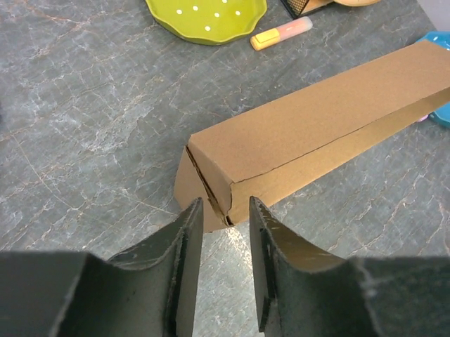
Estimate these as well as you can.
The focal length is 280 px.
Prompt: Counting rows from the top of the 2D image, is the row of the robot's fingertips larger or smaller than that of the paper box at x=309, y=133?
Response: larger

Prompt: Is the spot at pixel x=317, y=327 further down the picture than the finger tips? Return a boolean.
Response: true

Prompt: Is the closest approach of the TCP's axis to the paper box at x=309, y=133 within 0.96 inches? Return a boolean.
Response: false

